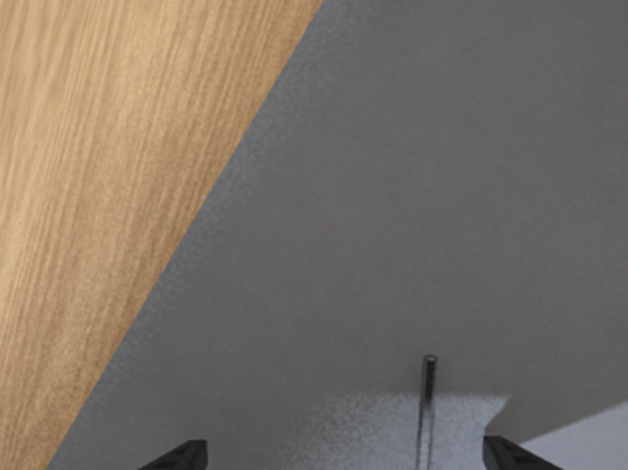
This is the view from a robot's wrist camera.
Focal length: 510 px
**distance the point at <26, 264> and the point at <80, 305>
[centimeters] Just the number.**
2.0

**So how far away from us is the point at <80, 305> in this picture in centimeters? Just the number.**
16.2

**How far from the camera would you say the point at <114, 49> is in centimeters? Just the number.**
15.1

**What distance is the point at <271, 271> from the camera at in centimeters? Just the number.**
15.5

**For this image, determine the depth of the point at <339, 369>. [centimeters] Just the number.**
15.7

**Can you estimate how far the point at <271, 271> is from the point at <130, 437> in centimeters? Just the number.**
7.2

